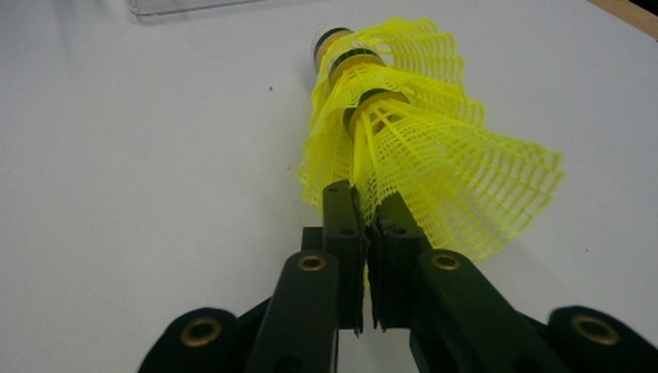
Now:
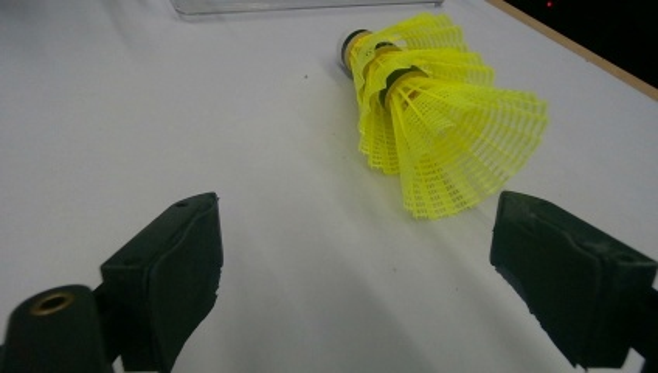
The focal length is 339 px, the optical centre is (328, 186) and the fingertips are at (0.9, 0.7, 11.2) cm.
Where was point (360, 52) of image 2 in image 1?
[329, 59]
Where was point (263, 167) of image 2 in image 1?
[192, 216]
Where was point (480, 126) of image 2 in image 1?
[472, 168]
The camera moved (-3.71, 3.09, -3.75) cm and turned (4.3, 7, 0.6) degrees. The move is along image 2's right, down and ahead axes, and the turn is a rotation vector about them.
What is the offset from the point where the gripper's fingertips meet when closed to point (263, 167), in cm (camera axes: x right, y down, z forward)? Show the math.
Same point in image 1: (192, 216)
Lens distortion: small
Without the rotation = (192, 216) rotated by (-4.3, -7, -0.6) degrees = (140, 246)
Parallax in x = 140 - 263 = -123 px
Pixels from centre = 140 - 328 = -188 px
Depth = (focal length × move right - pixels from centre × move ahead) / parallax = (339 × (-3.71) - (-188) × (-3.75)) / (-123) = (-1257.69 - 705) / (-123) = -1962.69 / (-123) = 16.0 cm
Right of the camera = (x - centre x) × depth / focal length = (263 - 328) × 16.0 / 339 = -3.1 cm
Down from the camera = (y - centre y) × depth / focal length = (167 - 186) × 16.0 / 339 = -0.9 cm
From the fingertips = (right, down, depth) - fingertips = (-3.1, -0.9, 16.0) - (0.9, 0.7, 11.2) = (-4.0, -1.6, 4.8) cm
Is that point where the fingertips would close? no
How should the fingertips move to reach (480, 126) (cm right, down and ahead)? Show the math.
Same point in image 1: (472, 168)
Lens distortion: small
Without the rotation = (472, 168) rotated by (-4.3, -7, -0.6) degrees = (425, 192)
Parallax in y = 192 - 126 = 66 px
Pixels from centre = 192 - 186 = 6 px
Depth = (focal length × move down - pixels from centre × move ahead) / parallax = (339 × 3.09 - 6 × (-3.75)) / 66 = (1047.51 - (-22.5)) / 66 = 1070.01 / 66 = 16.2 cm
Right of the camera = (x - centre x) × depth / focal length = (480 - 328) × 16.2 / 339 = 7.3 cm
Down from the camera = (y - centre y) × depth / focal length = (126 - 186) × 16.2 / 339 = -2.9 cm
From the fingertips = (right, down, depth) - fingertips = (7.3, -2.9, 16.2) - (0.9, 0.7, 11.2) = (6.4, -3.6, 5.0) cm
Is that point where the fingertips would close? no
